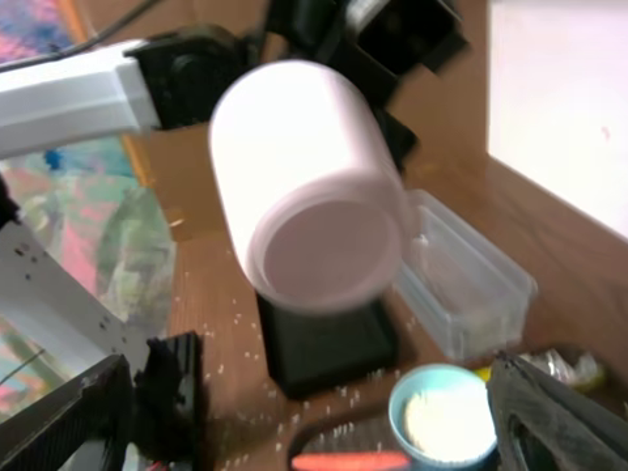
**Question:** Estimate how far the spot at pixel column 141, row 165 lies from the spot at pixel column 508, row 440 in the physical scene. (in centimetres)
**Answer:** That's roughly 96 cm.

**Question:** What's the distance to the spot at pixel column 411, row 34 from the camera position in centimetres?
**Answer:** Roughly 21 cm.

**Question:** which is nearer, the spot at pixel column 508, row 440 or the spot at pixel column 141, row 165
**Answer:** That would be the spot at pixel column 508, row 440.

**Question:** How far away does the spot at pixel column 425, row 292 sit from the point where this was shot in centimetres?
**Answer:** About 58 cm.

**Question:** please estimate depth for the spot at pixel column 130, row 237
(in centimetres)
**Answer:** Around 102 cm.

